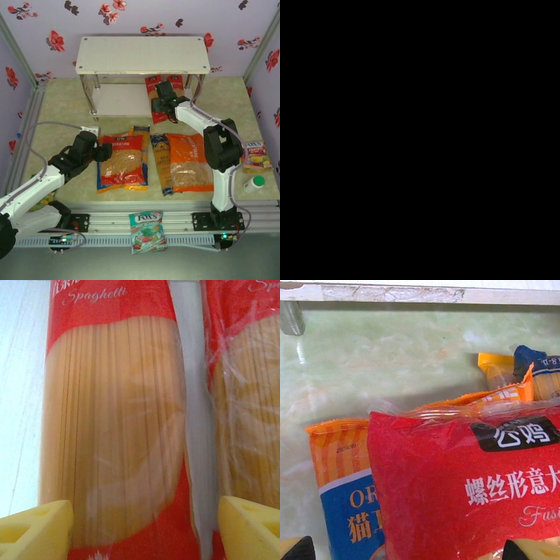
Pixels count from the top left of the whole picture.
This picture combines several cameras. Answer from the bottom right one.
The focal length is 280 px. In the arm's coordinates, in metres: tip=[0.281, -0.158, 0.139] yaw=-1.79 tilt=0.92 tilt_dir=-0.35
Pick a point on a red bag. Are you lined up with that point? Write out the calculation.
Red bag: at (498, 505)
Where the gripper would land if it went straight down: (394, 544)
Offset right in the image: about 0.048 m
Offset up in the image: about 0.018 m
Image right, in the arm's axes = (cos(yaw), sin(yaw)) = (cos(-1.79), sin(-1.79)) = (-0.217, -0.976)
Image up, in the arm's axes = (-sin(yaw), cos(yaw)) = (0.976, -0.217)
Move = offset right * image right + offset up * image up = 0.048 * (-0.217, -0.976) + 0.018 * (0.976, -0.217) = (0.007, -0.051) m
New position = tip + move = (0.281, -0.158) + (0.007, -0.051) = (0.288, -0.209) m
Length of the move = sqrt(0.007^2 + (-0.051)^2) = 0.051 m
Lined up (within 0.02 m)? 0.051 >= 0.02, so no
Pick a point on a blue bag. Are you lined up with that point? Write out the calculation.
Blue bag: at (347, 518)
Where the gripper would land if it went straight down: (394, 544)
Offset right in the image: about -0.026 m
Offset up in the image: about 0.017 m
Image right, in the arm's axes = (cos(yaw), sin(yaw)) = (cos(-1.79), sin(-1.79)) = (-0.217, -0.976)
Image up, in the arm's axes = (-sin(yaw), cos(yaw)) = (0.976, -0.217)
Move = offset right * image right + offset up * image up = -0.026 * (-0.217, -0.976) + 0.017 * (0.976, -0.217) = (0.022, 0.022) m
New position = tip + move = (0.281, -0.158) + (0.022, 0.022) = (0.303, -0.136) m
Length of the move = sqrt(0.022^2 + 0.022^2) = 0.031 m
Lined up (within 0.02 m)? 0.031 >= 0.02, so no
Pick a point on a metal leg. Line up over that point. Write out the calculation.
Metal leg: at (288, 316)
Where the gripper would land if it went straight down: (394, 544)
Offset right in the image: about -0.094 m
Offset up in the image: about 0.193 m
Image right, in the arm's axes = (cos(yaw), sin(yaw)) = (cos(-1.79), sin(-1.79)) = (-0.217, -0.976)
Image up, in the arm's axes = (-sin(yaw), cos(yaw)) = (0.976, -0.217)
Move = offset right * image right + offset up * image up = -0.094 * (-0.217, -0.976) + 0.193 * (0.976, -0.217) = (0.209, 0.050) m
New position = tip + move = (0.281, -0.158) + (0.209, 0.050) = (0.490, -0.108) m
Length of the move = sqrt(0.209^2 + 0.050^2) = 0.215 m
Lined up to begin with (within 0.02 m)? 0.215 >= 0.02, so no
